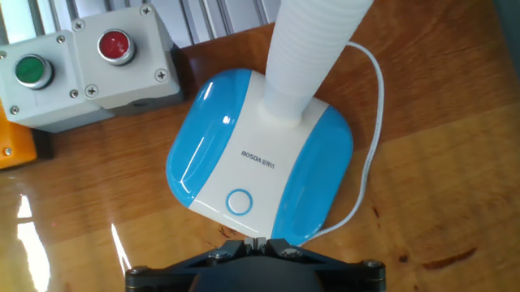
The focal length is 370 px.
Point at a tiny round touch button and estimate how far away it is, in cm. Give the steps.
Position in the image: (239, 202)
Opposite edges: (239, 189), (239, 215)
Apparent size = 215 − 189 = 26 px
True size ≈ 2.5 cm
Distance = focal length × true size / apparent size = 370 × 2.5 / 26 = 35.6 cm
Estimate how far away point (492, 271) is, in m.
0.388
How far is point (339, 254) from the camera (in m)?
0.384
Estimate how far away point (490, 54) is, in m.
0.411
